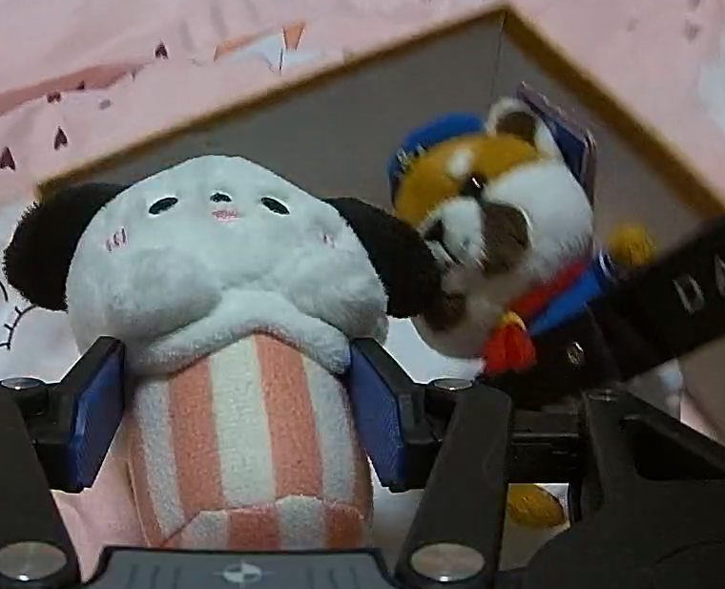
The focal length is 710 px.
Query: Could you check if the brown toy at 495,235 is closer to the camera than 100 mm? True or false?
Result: False.
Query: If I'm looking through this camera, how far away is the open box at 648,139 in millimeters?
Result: Looks like 250 mm.
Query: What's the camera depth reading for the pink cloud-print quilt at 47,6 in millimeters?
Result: About 509 mm.
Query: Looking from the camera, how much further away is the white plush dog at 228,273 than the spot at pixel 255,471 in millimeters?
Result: Close to 21 mm.
